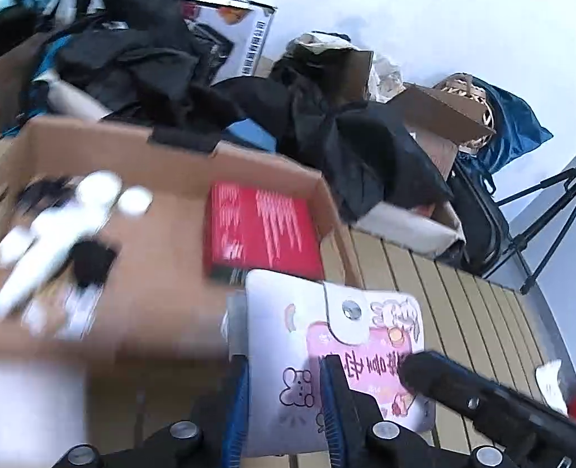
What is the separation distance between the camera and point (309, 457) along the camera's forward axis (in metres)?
0.231

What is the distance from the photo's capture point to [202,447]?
0.067 m

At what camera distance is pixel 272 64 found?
0.786 meters

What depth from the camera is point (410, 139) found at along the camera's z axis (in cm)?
43.5

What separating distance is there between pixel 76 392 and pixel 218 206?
0.673 ft

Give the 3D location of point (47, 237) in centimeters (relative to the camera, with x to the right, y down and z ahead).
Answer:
(-18.6, -0.3, 22.1)

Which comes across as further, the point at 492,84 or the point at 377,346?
the point at 492,84

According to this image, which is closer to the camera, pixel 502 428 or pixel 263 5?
pixel 502 428

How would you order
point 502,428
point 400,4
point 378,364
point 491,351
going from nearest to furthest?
point 502,428 < point 378,364 < point 491,351 < point 400,4

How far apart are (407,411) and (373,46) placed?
2.873ft

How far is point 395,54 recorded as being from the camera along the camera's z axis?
0.795 meters

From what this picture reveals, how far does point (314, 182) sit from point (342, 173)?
9.3 centimetres

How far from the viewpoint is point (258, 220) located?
0.327 metres

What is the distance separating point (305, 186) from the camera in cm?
37.3

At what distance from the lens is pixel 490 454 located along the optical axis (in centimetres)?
5.7

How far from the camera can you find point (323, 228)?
353mm

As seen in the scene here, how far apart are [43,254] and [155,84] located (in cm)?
29.4

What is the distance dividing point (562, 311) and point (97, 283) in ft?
8.394

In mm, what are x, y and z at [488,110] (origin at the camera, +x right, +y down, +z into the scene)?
(540, -352, 785)

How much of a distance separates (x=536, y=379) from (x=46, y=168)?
792mm

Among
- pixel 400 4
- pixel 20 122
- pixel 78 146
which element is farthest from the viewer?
pixel 400 4

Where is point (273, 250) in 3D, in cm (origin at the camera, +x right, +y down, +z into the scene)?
(-1.3, 1.4, 30.9)

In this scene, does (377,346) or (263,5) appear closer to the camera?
(377,346)
